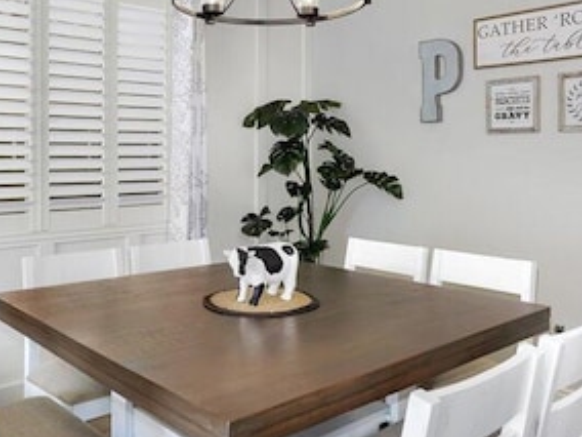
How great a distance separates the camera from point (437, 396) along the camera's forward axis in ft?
3.46

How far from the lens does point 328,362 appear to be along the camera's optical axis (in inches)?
57.4

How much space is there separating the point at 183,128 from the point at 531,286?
7.75ft

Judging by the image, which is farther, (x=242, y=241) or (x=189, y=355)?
(x=242, y=241)

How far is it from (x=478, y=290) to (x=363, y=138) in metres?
2.03

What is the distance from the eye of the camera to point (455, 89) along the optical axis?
12.3ft

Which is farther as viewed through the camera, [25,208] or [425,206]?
[425,206]

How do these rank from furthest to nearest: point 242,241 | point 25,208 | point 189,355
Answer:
point 242,241
point 25,208
point 189,355

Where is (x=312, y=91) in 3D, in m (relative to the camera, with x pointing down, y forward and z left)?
(-0.99, 4.59, -0.16)

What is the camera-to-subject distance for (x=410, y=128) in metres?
4.02

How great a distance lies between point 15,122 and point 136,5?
1.06m

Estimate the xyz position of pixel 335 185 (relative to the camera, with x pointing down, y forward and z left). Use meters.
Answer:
(-0.23, 4.08, -0.29)

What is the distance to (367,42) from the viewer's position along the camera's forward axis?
4196mm

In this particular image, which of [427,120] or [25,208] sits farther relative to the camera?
[427,120]

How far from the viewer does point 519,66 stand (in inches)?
137

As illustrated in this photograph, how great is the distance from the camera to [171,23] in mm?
3771

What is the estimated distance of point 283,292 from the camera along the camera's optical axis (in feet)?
6.66

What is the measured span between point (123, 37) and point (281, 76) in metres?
1.35

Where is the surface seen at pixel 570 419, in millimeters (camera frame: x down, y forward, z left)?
(466, 1534, -656)

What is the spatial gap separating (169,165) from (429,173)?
1.68m

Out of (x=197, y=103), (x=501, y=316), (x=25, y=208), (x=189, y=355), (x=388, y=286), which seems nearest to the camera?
(x=189, y=355)

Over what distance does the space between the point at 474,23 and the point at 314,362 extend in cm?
286

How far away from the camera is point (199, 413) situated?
3.86ft
